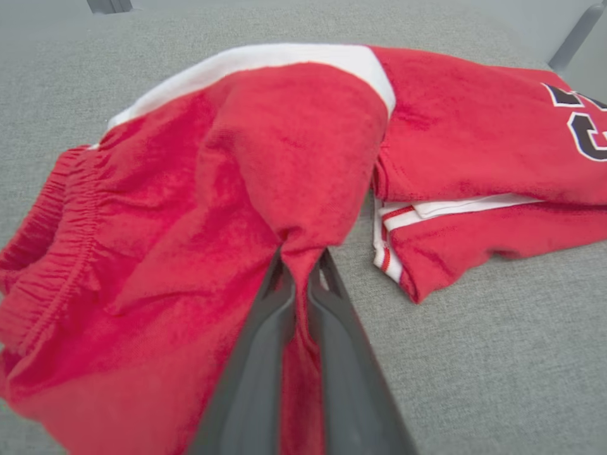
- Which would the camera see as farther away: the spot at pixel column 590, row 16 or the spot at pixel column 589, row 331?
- the spot at pixel column 590, row 16
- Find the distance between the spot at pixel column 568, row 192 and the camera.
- around 184 millimeters
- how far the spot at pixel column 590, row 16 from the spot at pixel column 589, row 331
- around 885 millimeters
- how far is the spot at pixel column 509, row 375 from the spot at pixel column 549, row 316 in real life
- around 43 millimeters
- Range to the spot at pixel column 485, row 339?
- around 164 millimeters
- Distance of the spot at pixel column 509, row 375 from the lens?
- around 158 millimeters
